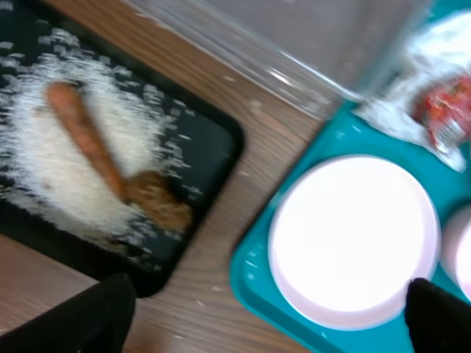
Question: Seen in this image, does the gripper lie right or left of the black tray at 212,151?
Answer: Right.

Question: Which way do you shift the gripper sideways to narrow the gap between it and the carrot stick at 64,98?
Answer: Left.

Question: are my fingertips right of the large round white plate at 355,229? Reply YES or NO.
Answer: NO.

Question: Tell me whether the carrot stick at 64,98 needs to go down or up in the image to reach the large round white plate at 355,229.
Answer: Down.

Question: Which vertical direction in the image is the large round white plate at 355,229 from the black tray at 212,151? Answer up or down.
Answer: Down.

